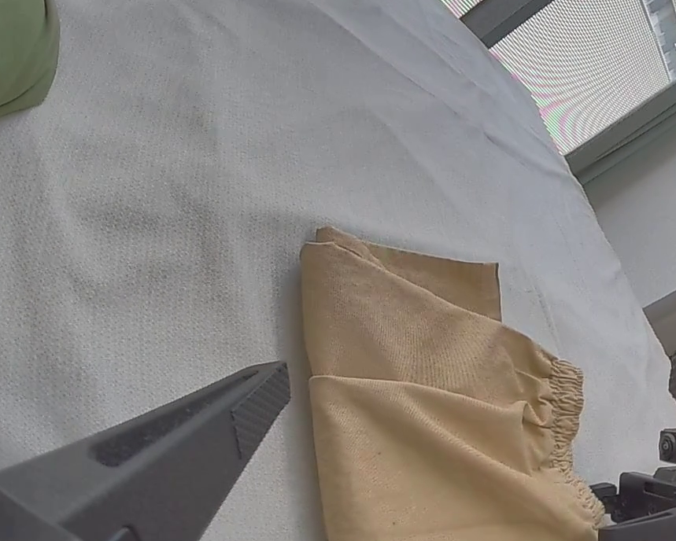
- The spot at pixel x=445, y=510 and the spot at pixel x=485, y=163: which of them is farther from the lens?
- The spot at pixel x=485, y=163.
- how far apart the spot at pixel x=434, y=2 and the spot at pixel x=482, y=435
Use meters.
- 1.133 m.
- Give the depth of the spot at pixel x=434, y=2 relative to the camera. Use meters.
- 0.965 m.
- Estimate how far the spot at pixel x=638, y=34 lies from the spot at pixel x=469, y=86 in the physical scene. Use meters.
- 1.193 m.
- Range to the spot at pixel x=425, y=431? Use meters.
- 0.200 m.
- How far is the spot at pixel x=482, y=435 from me, looking through this camera? Use meters.
- 0.227 m.
